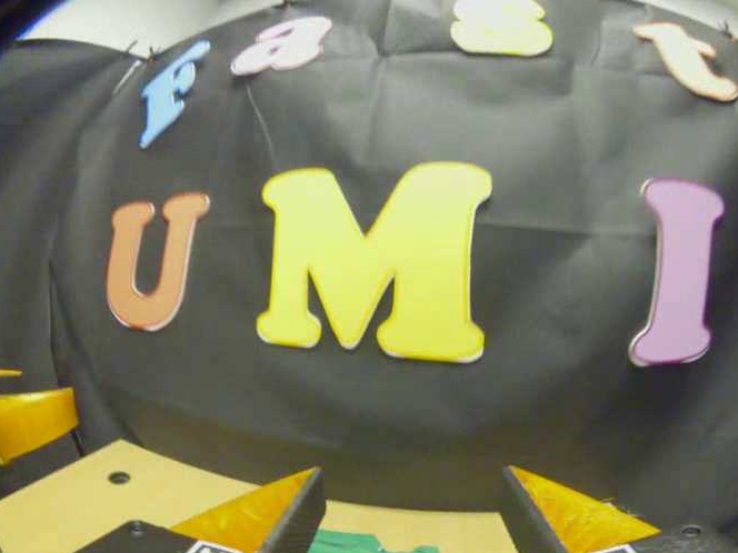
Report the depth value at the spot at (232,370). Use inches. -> 21.0
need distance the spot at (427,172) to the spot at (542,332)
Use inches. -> 12.0
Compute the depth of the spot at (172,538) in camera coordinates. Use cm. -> 5.8
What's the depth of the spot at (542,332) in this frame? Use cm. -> 42.4
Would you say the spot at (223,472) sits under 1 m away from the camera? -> Yes
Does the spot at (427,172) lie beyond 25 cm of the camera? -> Yes
